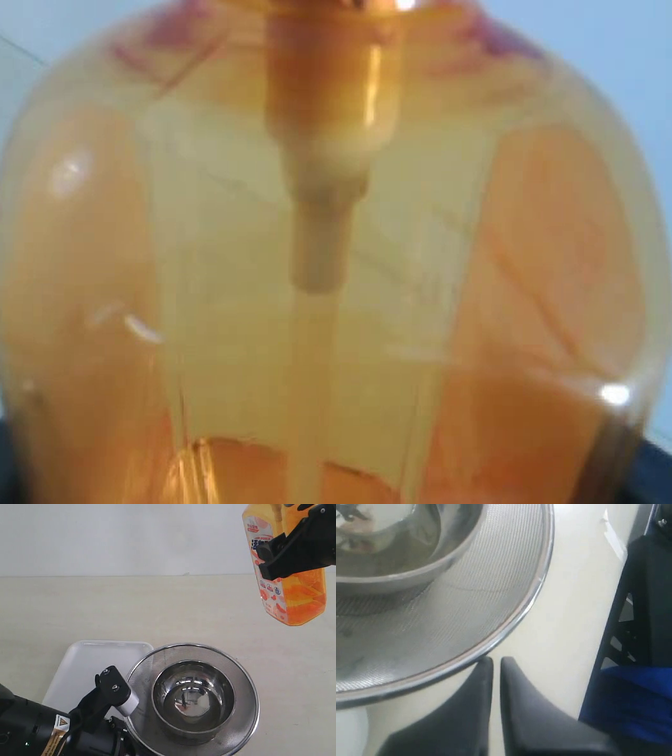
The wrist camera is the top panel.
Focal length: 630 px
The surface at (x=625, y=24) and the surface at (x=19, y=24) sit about 49 cm from each other.
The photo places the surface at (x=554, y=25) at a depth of 39 cm.
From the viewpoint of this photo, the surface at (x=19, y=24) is 55 cm away.
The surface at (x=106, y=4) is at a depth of 50 cm.
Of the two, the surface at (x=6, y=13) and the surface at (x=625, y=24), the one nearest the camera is the surface at (x=625, y=24).
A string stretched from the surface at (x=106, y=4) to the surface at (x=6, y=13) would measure 12 cm.
